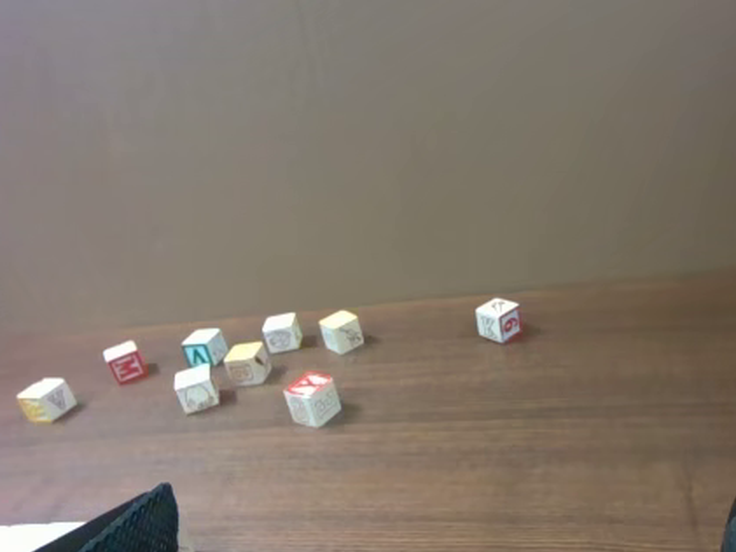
TCP approach distance the plain-faced cube @ x=497, y=315 = 401 millimetres
the plain-faced cube @ x=497, y=315 left/right of gripper = right
